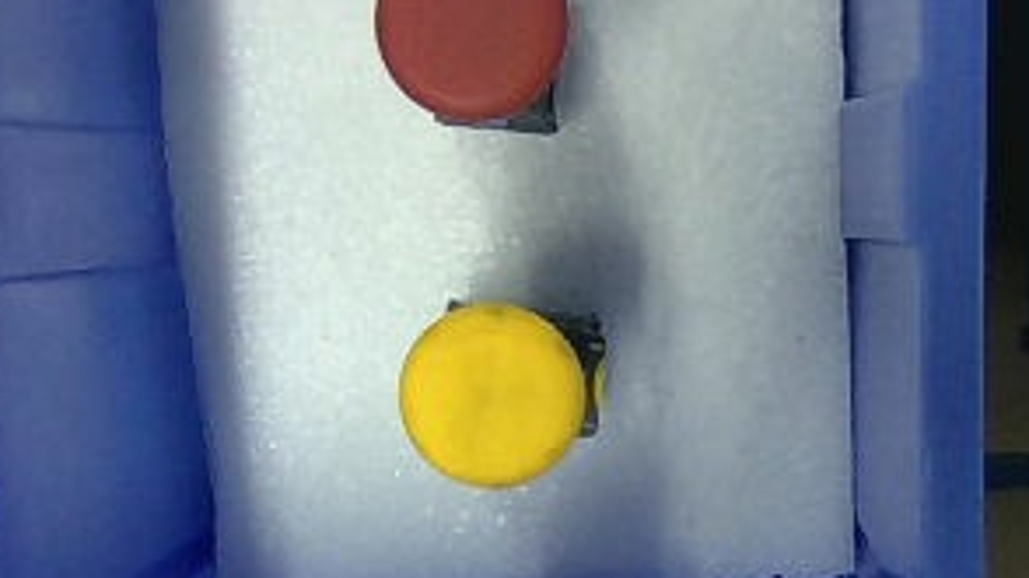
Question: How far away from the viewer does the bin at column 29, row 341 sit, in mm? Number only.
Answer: 339

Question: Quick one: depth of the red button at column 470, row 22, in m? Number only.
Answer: 0.317

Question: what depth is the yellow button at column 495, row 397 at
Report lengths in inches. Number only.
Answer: 13.4

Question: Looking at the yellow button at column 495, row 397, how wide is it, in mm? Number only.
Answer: 41

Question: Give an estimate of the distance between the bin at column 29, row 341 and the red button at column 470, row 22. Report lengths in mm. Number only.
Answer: 114

